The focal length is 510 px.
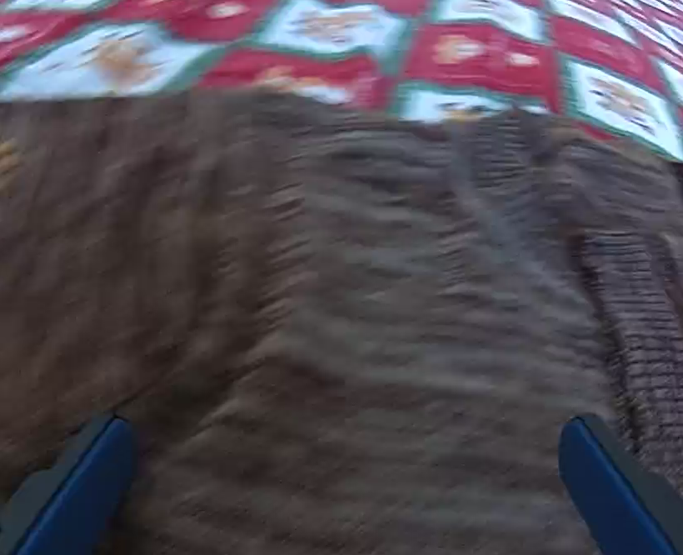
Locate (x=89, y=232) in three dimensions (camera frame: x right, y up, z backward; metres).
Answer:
(-0.077, 0.014, -0.142)

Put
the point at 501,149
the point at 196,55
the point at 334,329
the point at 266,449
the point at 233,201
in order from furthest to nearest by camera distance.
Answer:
the point at 196,55 → the point at 501,149 → the point at 233,201 → the point at 334,329 → the point at 266,449

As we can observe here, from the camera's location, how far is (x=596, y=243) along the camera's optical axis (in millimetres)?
161

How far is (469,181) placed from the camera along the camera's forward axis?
0.176 metres

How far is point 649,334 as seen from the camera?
13.6 cm

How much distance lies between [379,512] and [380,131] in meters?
0.136

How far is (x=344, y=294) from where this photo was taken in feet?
0.443

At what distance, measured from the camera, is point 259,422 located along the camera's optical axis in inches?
4.29

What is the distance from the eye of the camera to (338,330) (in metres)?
0.128

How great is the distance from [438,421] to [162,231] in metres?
0.092

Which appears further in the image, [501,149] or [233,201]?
[501,149]

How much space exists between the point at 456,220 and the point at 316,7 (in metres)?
0.215

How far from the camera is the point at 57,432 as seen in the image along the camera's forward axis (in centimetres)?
9.9

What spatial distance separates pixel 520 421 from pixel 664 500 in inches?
1.94

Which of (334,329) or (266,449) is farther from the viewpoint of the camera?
(334,329)

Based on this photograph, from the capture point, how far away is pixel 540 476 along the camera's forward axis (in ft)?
0.353

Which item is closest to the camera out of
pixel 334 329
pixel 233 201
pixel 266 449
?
pixel 266 449

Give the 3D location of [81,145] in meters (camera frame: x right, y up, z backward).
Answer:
(-0.097, 0.049, -0.168)

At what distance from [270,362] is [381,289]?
0.124ft

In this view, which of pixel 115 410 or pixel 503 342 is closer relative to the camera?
pixel 115 410

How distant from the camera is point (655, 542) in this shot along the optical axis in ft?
0.202

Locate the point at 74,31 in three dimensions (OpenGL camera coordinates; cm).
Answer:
(-14.9, 13.6, -23.1)

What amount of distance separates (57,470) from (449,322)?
0.331 ft
